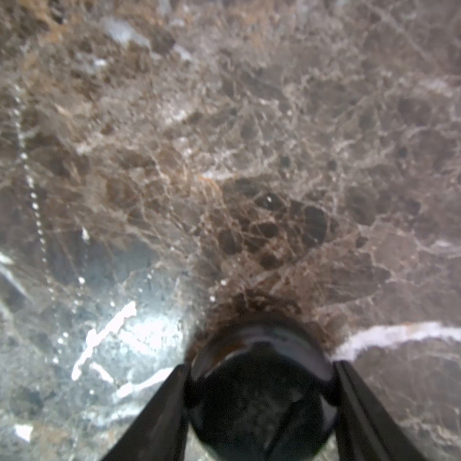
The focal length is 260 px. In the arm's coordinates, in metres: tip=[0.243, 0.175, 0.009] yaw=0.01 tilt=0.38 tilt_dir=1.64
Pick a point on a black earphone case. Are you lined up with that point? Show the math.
Black earphone case: at (261, 382)
Where the gripper would land: (259, 378)
Gap right in the picture ≈ 0.001 m
Gap up in the picture ≈ 0.009 m
Picture right, in the arm's axes = (cos(yaw), sin(yaw)) = (cos(0.01), sin(0.01)) = (1.000, 0.010)
Picture up, in the arm's axes = (-sin(yaw), cos(yaw)) = (-0.010, 1.000)
Move = gap right * picture right + gap up * picture up = 0.001 * (1.000, 0.010) + 0.009 * (-0.010, 1.000) = (0.001, 0.009) m
Target = tip + move = (0.243, 0.175) + (0.001, 0.009) = (0.244, 0.184) m
Distance to move = sqrt(0.001^2 + 0.009^2) = 0.009 m
Lined up (within 0.02 m)? 0.009 < 0.02, so yes
